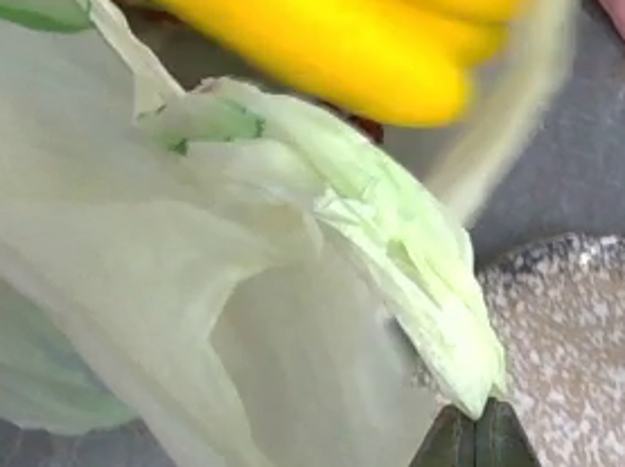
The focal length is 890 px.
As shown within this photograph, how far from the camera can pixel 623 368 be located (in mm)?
451

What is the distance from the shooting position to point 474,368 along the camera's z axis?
13.3 centimetres

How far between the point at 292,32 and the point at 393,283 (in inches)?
4.62

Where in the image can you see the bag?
[93,267]

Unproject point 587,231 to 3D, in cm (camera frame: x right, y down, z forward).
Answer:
(15.5, -0.2, 48.5)

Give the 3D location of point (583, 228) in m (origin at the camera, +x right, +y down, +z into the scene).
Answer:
(0.152, -0.003, 0.485)

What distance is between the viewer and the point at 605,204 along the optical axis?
0.495m

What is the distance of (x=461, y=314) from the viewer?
0.449 feet

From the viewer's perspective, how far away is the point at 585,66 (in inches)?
20.70

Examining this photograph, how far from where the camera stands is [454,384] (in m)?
0.132

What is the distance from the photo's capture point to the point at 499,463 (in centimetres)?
11.0

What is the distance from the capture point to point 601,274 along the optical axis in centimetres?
46.3
